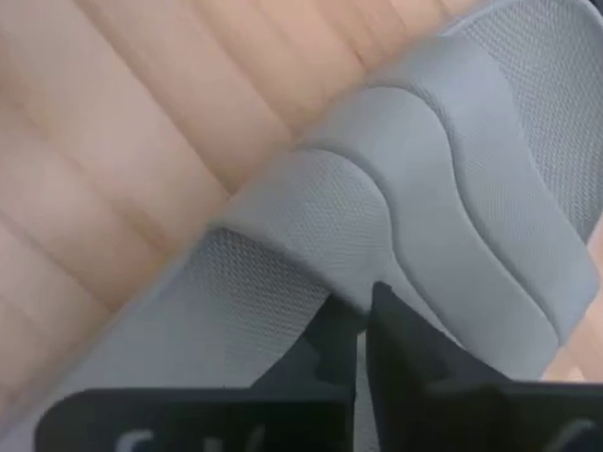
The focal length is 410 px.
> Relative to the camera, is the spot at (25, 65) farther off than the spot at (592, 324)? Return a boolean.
false
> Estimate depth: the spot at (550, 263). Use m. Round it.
roughly 0.14 m
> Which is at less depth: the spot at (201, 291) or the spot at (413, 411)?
the spot at (413, 411)
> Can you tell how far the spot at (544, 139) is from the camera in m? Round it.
roughly 0.14 m
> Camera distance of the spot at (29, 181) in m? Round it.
roughly 0.12 m
